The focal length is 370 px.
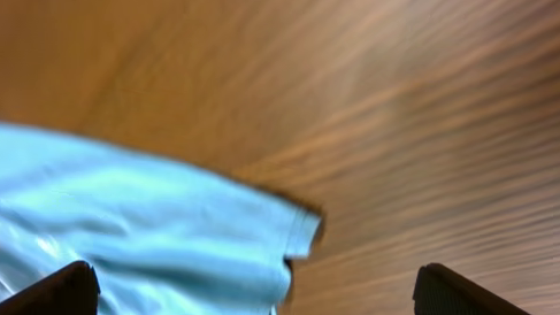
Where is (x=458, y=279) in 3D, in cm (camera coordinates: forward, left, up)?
(8.3, -3.8, -2.6)

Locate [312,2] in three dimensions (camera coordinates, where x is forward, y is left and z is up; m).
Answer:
(0.205, -0.018, 0.086)

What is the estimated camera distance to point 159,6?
249 mm

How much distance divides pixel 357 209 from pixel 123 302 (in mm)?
288

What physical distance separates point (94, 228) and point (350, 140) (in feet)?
0.946

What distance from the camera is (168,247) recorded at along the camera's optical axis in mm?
330

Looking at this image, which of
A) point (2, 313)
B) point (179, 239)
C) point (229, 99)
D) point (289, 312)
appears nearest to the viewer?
point (2, 313)

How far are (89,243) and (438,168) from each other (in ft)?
1.156

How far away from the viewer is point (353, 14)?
0.649 ft

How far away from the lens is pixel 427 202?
215 mm

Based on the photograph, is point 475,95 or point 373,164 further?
point 373,164

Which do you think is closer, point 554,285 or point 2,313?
point 2,313

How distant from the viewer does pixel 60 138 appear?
350 millimetres

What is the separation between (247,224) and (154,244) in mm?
112

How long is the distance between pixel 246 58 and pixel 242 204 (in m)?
0.106

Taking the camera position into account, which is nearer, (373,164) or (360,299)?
(373,164)

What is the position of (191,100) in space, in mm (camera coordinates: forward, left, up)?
(264, 64, 41)

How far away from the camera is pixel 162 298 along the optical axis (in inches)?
13.94

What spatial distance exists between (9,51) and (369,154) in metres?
0.353

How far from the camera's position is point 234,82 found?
0.244 m

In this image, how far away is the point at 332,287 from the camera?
26.4 centimetres

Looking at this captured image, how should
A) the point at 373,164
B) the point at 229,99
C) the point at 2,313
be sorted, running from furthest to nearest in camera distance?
the point at 229,99 > the point at 373,164 > the point at 2,313

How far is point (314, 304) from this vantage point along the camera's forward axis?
276 mm
